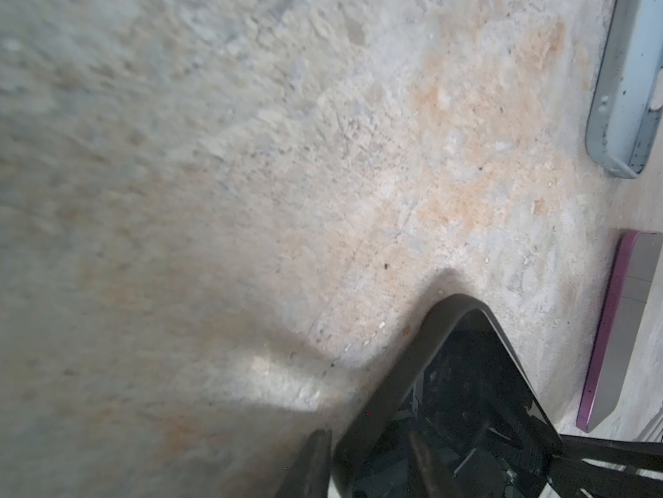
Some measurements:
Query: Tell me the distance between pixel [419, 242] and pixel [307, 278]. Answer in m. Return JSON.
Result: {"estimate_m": 0.040}
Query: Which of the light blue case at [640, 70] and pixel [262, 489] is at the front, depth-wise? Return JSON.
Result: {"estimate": "pixel [262, 489]"}
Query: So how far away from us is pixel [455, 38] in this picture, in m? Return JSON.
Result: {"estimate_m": 0.096}
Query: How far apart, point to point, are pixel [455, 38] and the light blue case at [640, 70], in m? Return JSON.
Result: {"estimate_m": 0.161}
